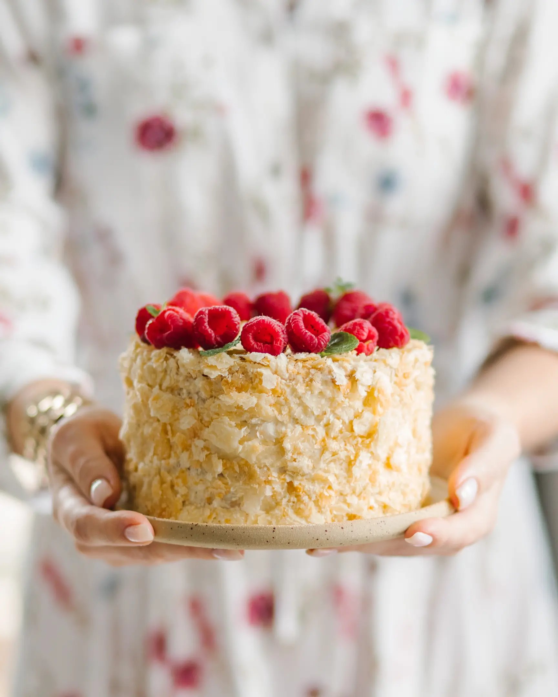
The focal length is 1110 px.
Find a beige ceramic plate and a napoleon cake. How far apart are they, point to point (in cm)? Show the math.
Beige ceramic plate: at (301, 531), depth ≈ 53.5 cm
Napoleon cake: at (275, 410), depth ≈ 55.9 cm
Offset in the image plane ≈ 5.8 cm
Depth offset = 55.9 − 53.5 = 2.4 cm
Straight-line distance = √(offset in the image plane² + depth offset²) = √(5.8² + 2.4²) = 6.3 cm
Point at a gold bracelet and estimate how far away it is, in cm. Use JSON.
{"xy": [48, 420], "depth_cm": 67.6}
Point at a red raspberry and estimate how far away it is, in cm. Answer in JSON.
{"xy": [171, 329], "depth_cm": 56.2}
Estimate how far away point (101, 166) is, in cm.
81.4
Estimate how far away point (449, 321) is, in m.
0.852
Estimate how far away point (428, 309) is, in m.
0.840
